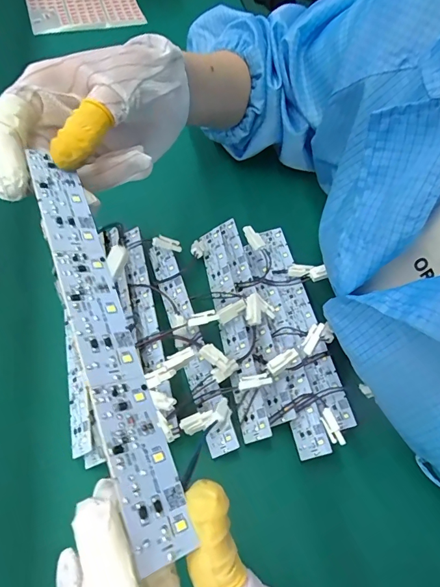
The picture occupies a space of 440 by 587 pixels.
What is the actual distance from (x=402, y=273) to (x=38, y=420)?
1.110ft

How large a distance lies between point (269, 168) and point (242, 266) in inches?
6.08

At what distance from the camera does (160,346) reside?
0.33 m

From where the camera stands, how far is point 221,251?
37.8 cm

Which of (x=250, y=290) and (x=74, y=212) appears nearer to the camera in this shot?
(x=74, y=212)

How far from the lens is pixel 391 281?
0.27 metres

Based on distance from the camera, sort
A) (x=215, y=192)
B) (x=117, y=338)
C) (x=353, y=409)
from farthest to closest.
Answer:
(x=215, y=192), (x=353, y=409), (x=117, y=338)

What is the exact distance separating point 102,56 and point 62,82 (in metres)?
0.03

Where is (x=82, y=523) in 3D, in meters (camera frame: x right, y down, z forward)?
(-0.044, 0.074, 0.132)

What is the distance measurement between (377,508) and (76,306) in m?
0.27

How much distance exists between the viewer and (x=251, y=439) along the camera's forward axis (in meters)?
0.31

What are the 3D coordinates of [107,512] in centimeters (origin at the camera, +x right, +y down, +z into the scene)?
(-3.6, 7.0, 13.2)

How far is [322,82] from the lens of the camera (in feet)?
1.15

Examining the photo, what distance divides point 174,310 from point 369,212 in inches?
7.06

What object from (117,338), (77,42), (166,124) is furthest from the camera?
(77,42)

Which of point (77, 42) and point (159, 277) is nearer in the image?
point (159, 277)

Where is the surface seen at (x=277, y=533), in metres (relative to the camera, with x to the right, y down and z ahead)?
(0.042, 0.174, 0.299)

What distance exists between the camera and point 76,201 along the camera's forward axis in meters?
0.20

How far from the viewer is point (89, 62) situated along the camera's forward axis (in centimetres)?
22.5

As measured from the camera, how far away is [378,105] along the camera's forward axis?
0.28 meters

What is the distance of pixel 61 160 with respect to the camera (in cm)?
20.6

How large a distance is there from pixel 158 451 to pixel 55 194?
0.13 metres
